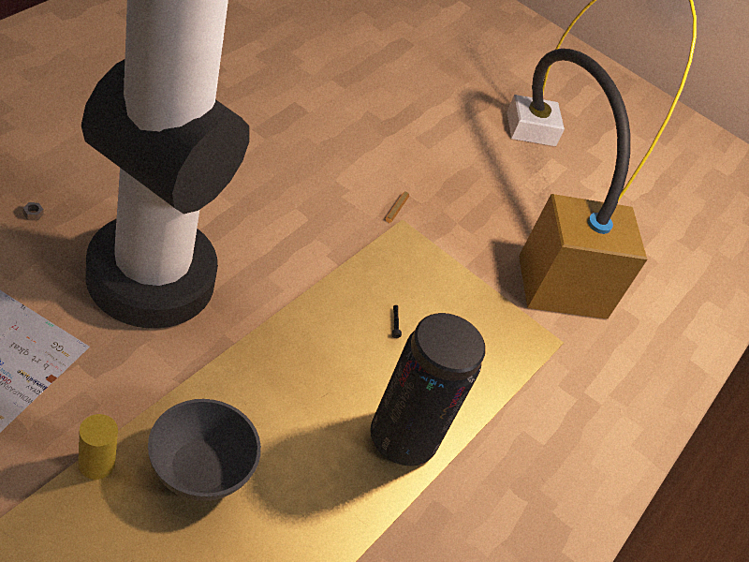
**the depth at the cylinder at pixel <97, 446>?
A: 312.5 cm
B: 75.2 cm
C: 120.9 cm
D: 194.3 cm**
B

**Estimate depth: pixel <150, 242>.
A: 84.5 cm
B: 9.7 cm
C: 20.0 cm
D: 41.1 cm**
A

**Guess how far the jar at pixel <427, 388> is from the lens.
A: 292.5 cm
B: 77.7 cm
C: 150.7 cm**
B

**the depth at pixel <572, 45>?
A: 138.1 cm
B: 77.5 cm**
A

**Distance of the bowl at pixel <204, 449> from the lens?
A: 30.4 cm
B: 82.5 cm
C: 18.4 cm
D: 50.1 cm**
B

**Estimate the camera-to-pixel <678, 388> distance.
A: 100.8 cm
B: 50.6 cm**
A

